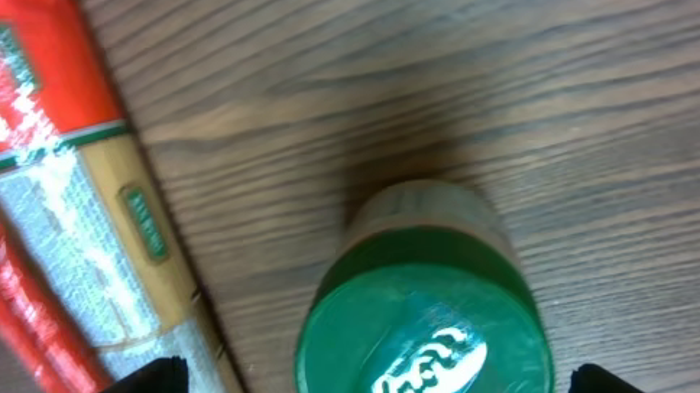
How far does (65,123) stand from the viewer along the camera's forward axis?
17.5 cm

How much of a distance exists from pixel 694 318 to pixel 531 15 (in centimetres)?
14.0

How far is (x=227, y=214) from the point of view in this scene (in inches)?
8.04

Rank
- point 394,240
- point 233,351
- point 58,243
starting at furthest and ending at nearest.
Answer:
point 233,351 > point 58,243 > point 394,240

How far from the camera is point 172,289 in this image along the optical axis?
0.197 m

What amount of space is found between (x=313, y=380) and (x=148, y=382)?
46 millimetres

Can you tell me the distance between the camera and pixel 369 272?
11.0 cm

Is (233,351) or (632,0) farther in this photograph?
(233,351)

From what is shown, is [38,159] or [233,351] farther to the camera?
[233,351]

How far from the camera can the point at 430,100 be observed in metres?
0.178

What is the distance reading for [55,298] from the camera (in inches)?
7.27

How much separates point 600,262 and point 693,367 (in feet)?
0.212

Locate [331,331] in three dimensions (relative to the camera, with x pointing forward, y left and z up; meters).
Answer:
(0.114, 0.004, -0.033)

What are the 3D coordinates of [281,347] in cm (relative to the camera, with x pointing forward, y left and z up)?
(21.8, 3.2, -7.0)

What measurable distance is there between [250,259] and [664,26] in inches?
7.20

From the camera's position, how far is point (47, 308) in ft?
0.600

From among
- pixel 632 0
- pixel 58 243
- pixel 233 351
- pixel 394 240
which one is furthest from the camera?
pixel 233 351

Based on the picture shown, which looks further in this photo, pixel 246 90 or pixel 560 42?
pixel 246 90

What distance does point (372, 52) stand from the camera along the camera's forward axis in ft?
0.581

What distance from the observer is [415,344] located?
11.1cm

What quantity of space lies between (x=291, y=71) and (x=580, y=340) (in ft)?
0.537

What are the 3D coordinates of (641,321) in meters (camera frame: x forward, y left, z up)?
(0.186, -0.122, -0.052)

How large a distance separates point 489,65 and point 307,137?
0.245ft
